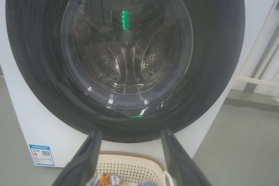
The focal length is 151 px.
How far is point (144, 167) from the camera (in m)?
0.519
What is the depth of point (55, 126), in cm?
43.6
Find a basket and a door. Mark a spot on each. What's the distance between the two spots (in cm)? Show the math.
Basket: at (135, 165), depth ≈ 51.9 cm
Door: at (209, 76), depth ≈ 34.0 cm
Gap across the image ≈ 31.6 cm
Depth gap = 51.9 - 34.0 = 17.9 cm
Distance = √(gap across the image² + depth gap²) = √(31.6² + 17.9²) = 36.3 cm
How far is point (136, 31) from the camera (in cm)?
35.6
